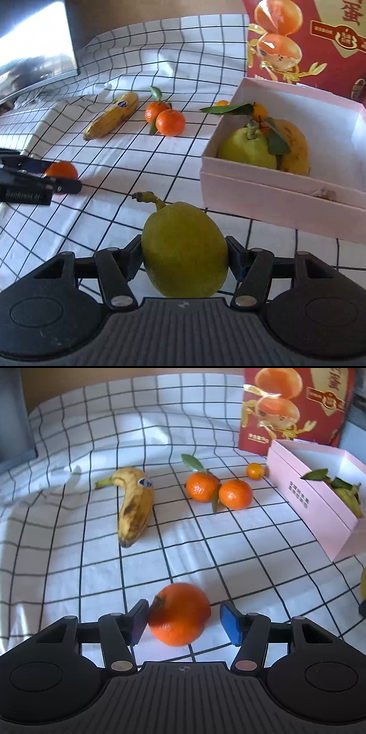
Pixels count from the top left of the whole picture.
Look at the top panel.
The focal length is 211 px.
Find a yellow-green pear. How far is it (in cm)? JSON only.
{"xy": [184, 250], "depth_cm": 10.2}
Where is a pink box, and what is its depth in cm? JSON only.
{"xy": [294, 197], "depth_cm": 15.3}
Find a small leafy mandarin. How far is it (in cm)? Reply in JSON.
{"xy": [260, 110], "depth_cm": 27.5}
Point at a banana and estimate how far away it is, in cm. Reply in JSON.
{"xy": [296, 146], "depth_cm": 20.8}
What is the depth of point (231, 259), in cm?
10.8
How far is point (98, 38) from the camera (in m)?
0.424
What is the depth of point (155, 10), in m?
0.353
